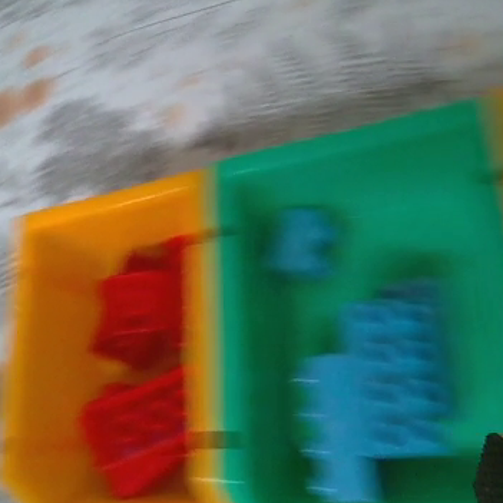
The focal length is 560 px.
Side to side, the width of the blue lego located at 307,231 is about 1.1 inches.
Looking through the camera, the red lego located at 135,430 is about 10.7 inches away.
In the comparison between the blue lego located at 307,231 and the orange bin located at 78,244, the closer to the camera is the blue lego.
